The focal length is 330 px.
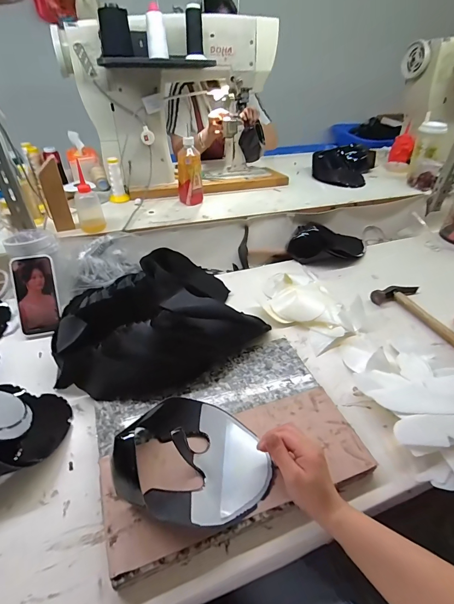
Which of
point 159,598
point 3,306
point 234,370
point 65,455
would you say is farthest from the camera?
point 3,306

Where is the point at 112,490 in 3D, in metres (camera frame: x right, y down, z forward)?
(-0.154, 0.256, 0.442)

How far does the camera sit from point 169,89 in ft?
4.10

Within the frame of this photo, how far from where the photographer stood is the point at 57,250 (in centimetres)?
72.0

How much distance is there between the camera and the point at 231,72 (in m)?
0.96

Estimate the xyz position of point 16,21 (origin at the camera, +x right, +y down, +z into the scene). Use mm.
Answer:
(-1168, -1556, 1808)

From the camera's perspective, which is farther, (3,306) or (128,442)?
(3,306)

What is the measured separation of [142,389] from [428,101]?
1.43m

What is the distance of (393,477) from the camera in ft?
1.62

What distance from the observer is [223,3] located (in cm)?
104.3

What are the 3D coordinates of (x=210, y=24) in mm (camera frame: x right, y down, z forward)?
(-45, -756, 889)

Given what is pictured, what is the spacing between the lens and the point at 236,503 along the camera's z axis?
1.418 ft

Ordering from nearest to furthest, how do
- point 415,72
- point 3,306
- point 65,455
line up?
1. point 65,455
2. point 3,306
3. point 415,72

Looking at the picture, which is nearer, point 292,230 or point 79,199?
point 79,199

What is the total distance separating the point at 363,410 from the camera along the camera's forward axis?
585 mm

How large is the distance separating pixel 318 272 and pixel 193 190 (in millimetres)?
433

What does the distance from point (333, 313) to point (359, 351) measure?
0.13 meters

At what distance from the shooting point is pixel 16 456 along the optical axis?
1.588 feet

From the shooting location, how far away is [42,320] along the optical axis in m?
0.69

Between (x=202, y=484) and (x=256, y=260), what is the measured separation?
0.68 m

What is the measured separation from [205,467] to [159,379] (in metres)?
0.17

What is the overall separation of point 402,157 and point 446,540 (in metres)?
1.40
